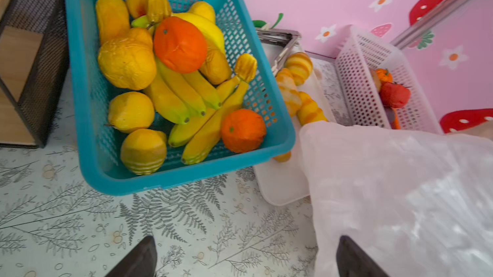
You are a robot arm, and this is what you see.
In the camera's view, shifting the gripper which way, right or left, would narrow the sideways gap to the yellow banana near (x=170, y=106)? Left.
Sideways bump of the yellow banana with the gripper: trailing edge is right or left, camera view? Right.
